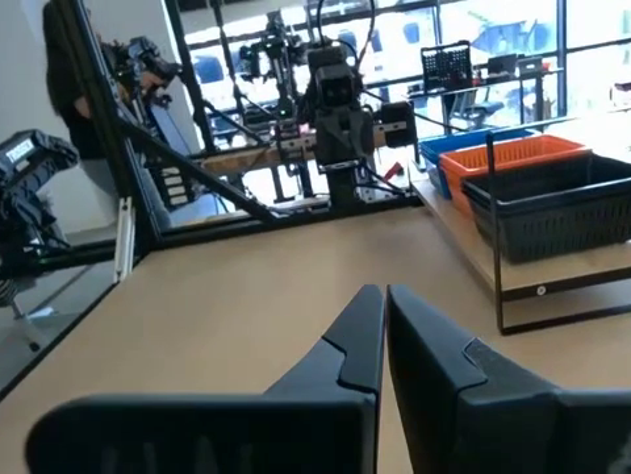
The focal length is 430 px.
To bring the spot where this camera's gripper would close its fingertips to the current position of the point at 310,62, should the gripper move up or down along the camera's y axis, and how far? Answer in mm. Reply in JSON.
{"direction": "up", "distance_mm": 253}

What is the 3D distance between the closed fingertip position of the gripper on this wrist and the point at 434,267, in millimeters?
410

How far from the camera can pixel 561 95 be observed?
2.946 metres

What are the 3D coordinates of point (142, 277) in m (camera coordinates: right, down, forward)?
(-0.269, 0.063, 0.697)

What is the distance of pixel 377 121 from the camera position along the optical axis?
568 mm

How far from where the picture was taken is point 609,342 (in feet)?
1.035

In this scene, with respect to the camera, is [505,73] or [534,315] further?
[505,73]

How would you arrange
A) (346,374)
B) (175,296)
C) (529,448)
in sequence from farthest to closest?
(175,296), (346,374), (529,448)

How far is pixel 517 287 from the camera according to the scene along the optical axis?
338 mm

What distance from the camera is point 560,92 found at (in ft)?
9.657

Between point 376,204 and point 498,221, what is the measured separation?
1.252 feet

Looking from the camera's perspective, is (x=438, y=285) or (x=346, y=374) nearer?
(x=346, y=374)

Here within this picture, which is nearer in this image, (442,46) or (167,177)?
(167,177)

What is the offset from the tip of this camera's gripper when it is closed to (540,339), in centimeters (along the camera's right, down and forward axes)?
(16.8, 6.6, 23.3)

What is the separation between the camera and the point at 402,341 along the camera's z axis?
0.279 feet

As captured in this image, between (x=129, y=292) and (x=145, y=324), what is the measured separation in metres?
0.134

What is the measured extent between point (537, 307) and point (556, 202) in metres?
0.099

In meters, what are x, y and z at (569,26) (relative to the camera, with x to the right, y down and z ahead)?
(1.787, -1.476, 2.840)

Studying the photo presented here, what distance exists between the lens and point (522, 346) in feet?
1.100

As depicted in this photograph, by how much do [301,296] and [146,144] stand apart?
1.451ft

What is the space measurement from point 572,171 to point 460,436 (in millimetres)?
479

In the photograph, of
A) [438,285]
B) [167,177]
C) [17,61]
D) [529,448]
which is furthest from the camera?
[17,61]

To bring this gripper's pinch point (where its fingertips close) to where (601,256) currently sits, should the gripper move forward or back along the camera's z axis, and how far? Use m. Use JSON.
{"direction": "forward", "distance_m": 0.246}

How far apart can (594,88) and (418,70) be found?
1.291 meters

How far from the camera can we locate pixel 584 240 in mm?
367

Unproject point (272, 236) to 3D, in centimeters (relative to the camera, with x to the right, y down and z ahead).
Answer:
(-7.1, -0.1, 74.9)

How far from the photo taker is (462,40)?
9.425 feet
